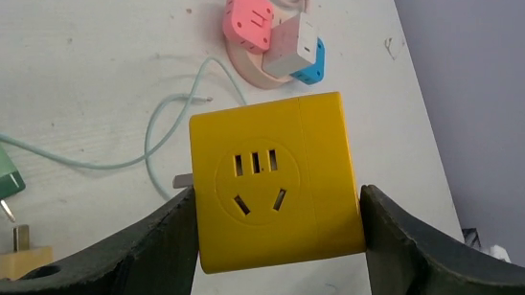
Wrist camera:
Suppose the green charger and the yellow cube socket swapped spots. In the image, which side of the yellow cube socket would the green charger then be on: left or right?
right
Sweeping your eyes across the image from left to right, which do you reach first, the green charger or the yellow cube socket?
the green charger
